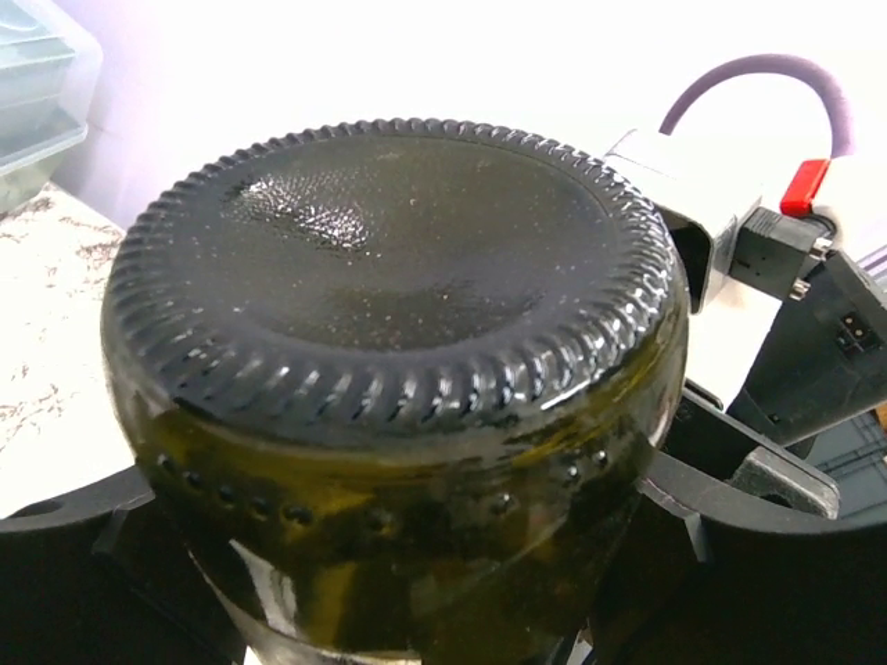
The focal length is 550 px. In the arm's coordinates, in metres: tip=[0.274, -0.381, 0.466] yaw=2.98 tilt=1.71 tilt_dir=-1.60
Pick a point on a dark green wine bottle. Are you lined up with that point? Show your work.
Dark green wine bottle: pixel (395, 340)
Where the gripper would land if lowered straight down: below the image
Gap right in the image ≈ -0.047 m
Gap up in the image ≈ -0.057 m, ignoring height (the point only appears above the landing spot because of the viewpoint)
Image right, in the arm's axes = (cos(yaw), sin(yaw)) = (cos(2.98), sin(2.98)) = (-0.987, 0.161)
Image up, in the arm's axes = (-sin(yaw), cos(yaw)) = (-0.161, -0.987)
Move = gap right × image right + gap up × image up = -0.047 × (-0.987, 0.161) + (-0.057) × (-0.161, -0.987) = (0.056, 0.049) m
Goal = tip + move = (0.274, -0.381) + (0.056, 0.049) = (0.330, -0.332) m
Distance to move = √(0.056² + 0.049²) = 0.074 m
Lined up (within 0.02 m)? 0.074 ≥ 0.02, so no
